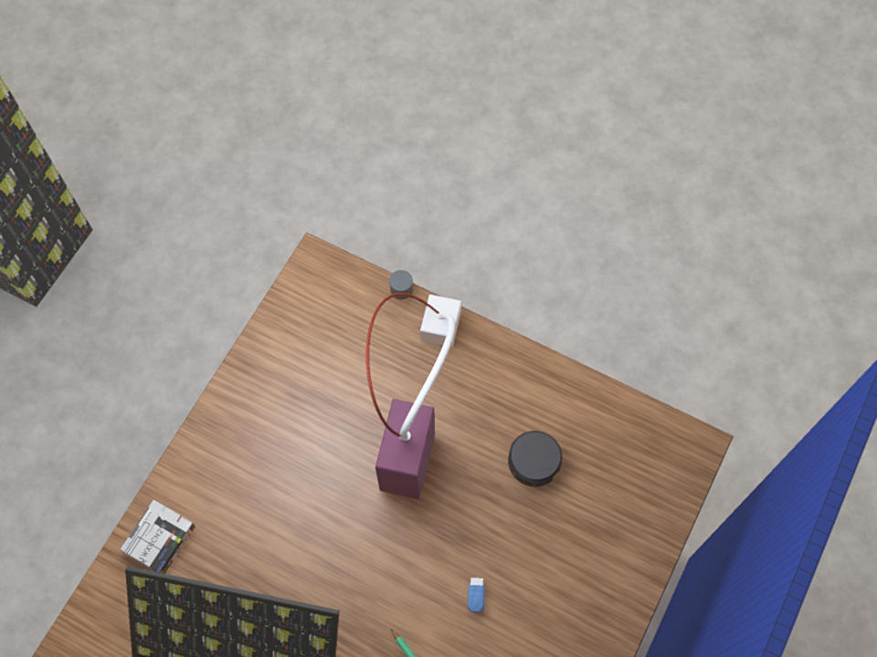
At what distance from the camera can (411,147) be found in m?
3.008

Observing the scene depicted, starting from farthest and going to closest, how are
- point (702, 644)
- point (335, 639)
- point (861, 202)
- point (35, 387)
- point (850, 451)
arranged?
point (861, 202) → point (35, 387) → point (702, 644) → point (335, 639) → point (850, 451)

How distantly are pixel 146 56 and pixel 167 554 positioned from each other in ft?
5.888

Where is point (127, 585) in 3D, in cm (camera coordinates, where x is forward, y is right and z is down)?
(161.9, -44.0, 36.4)

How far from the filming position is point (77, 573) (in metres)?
2.573

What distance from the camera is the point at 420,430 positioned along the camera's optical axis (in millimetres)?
1715

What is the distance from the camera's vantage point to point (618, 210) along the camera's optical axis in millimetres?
2931

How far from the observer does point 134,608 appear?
1.644m

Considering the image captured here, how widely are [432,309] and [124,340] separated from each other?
3.910ft

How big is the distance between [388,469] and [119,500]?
1.171 meters

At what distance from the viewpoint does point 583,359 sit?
109.07 inches

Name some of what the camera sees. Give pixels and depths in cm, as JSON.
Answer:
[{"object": "box", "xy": [158, 537], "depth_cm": 176.5}, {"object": "can", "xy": [534, 458], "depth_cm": 180.2}]

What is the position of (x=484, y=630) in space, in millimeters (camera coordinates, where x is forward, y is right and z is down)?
(1733, 70, 457)

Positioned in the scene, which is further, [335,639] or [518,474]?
[518,474]

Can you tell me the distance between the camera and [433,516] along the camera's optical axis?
5.914ft

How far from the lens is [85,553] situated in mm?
2591

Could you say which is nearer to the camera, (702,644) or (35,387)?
(702,644)

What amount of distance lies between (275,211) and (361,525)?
52.14 inches
